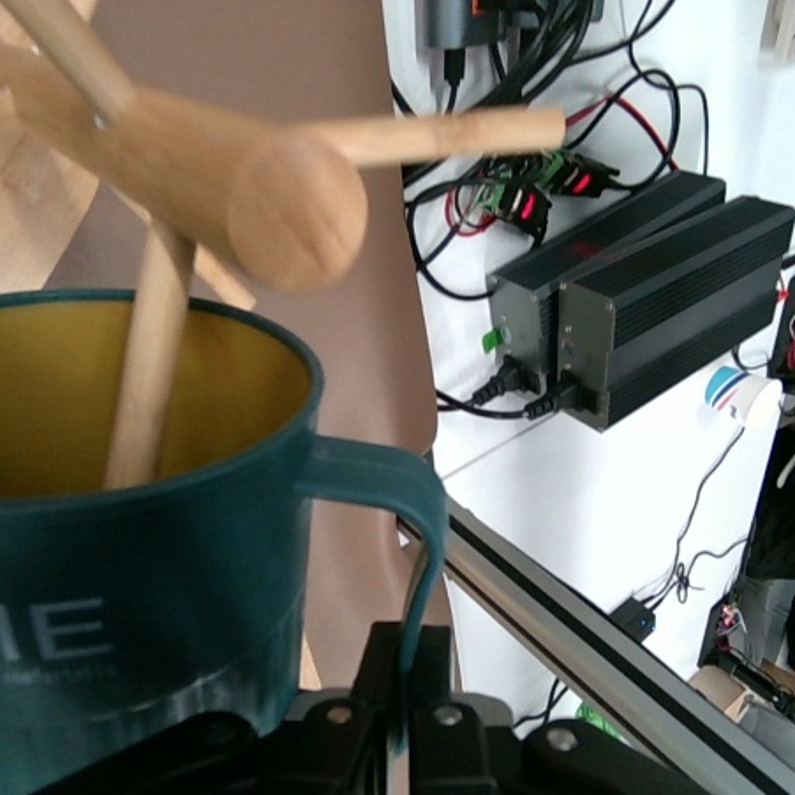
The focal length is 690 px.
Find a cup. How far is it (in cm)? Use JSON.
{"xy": [742, 395], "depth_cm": 83.1}
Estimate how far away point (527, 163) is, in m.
0.505
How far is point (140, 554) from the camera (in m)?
0.100
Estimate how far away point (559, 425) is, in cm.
72.6
